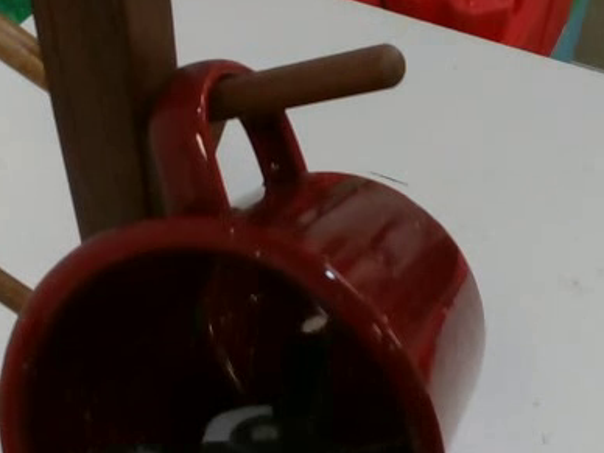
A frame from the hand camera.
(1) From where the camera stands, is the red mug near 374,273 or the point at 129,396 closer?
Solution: the red mug near 374,273
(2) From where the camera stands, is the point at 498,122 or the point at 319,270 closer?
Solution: the point at 319,270
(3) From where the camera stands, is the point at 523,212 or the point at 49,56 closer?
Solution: the point at 49,56
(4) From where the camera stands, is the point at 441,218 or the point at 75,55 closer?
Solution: the point at 75,55
